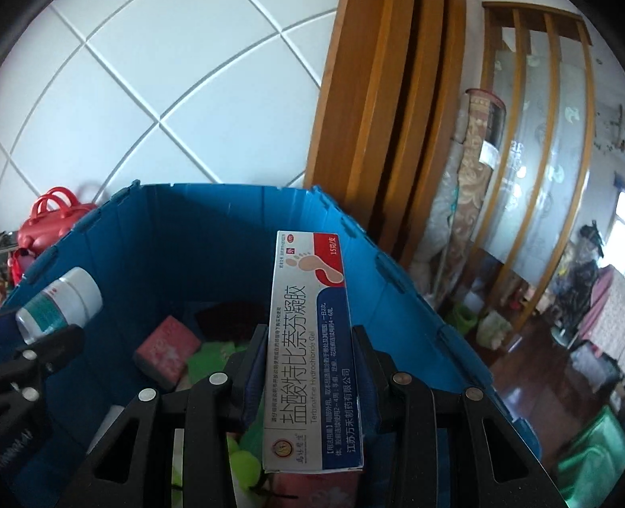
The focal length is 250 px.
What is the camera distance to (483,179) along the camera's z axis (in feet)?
2.673

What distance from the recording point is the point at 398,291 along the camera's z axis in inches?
8.81

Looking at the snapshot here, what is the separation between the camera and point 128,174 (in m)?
0.514

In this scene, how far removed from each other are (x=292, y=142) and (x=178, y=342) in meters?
0.602

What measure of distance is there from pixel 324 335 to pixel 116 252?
1.246 ft

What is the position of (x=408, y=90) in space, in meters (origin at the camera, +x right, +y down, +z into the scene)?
(0.290, -0.504, 0.592)

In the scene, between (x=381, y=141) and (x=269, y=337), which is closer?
(x=269, y=337)

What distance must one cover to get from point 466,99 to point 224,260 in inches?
41.93

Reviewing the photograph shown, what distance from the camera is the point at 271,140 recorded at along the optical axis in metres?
0.653

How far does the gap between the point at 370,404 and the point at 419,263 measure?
997mm

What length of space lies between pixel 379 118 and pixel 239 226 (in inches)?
18.38

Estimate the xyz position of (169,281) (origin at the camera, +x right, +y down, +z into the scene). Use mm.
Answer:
(-339, 61, 511)

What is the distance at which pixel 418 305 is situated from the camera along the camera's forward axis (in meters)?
0.195

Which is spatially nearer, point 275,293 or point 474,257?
point 275,293

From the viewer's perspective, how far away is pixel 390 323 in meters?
0.225

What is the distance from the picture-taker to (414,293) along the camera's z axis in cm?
20.7

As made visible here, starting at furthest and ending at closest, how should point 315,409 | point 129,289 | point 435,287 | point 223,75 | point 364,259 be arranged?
point 435,287 → point 223,75 → point 129,289 → point 364,259 → point 315,409

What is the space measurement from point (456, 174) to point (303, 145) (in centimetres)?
62.0

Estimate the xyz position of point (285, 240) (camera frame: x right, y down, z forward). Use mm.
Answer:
(-16, -8, 148)

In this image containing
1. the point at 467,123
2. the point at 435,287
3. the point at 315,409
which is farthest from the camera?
the point at 435,287

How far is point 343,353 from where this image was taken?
0.102m

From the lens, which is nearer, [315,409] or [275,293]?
[315,409]

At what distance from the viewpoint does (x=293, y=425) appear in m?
0.078
